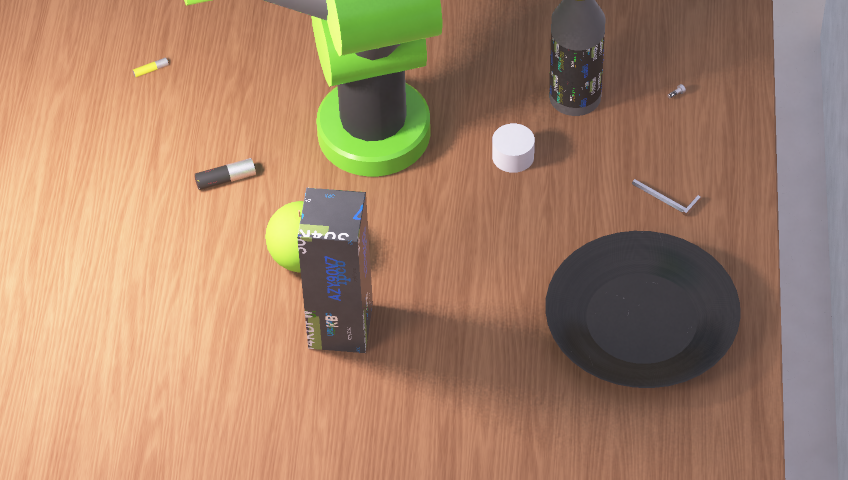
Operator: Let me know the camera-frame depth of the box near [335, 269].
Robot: Approximately 2.67 m
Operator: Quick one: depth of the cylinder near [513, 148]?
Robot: Approximately 2.93 m
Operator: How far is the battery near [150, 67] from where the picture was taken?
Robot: Approximately 3.05 m
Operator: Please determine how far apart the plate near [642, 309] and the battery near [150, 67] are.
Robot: Approximately 0.69 m
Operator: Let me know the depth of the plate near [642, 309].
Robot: Approximately 2.81 m
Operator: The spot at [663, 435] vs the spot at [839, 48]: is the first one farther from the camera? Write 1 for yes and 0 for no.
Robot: 0
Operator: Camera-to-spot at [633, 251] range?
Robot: Approximately 2.85 m
